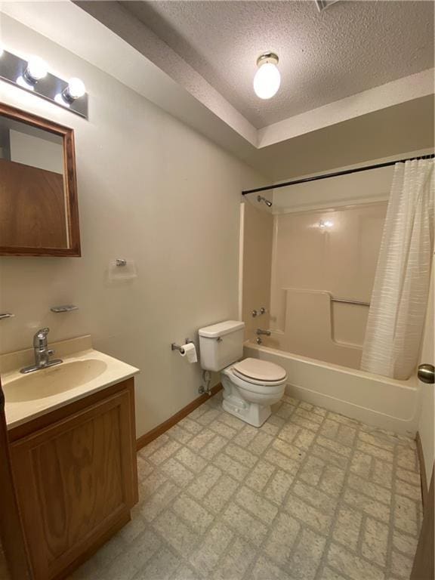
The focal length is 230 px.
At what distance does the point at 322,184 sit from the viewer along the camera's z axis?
104 inches

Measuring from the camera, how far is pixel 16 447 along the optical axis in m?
0.73

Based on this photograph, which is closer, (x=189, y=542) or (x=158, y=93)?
(x=189, y=542)

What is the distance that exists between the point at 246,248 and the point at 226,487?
6.41ft

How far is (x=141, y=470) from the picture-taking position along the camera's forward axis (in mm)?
1449

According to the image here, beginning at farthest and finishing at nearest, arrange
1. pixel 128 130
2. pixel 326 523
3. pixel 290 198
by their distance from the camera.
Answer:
pixel 290 198, pixel 128 130, pixel 326 523

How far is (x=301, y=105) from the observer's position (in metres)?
1.77

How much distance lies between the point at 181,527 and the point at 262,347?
1534 mm

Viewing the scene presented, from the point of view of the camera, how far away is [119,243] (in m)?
1.42

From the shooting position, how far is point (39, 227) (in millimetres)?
1084

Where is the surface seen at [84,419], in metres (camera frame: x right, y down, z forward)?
(-0.51, 0.50, 0.91)

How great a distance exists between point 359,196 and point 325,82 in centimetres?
124

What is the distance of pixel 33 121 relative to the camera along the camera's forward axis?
1.03m

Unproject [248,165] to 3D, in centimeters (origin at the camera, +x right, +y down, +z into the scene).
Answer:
(32, -129, 244)

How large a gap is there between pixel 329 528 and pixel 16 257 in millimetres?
1929

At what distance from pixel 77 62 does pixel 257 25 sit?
930 millimetres

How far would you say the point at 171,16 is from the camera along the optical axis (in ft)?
3.77

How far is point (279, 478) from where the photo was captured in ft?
4.58

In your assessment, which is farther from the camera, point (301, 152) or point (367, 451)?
point (301, 152)

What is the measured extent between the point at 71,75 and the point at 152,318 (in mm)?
1383

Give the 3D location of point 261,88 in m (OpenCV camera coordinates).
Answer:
(0.25, -1.14, 1.33)

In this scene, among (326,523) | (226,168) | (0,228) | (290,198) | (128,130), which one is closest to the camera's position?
(0,228)

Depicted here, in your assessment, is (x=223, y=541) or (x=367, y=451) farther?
(x=367, y=451)
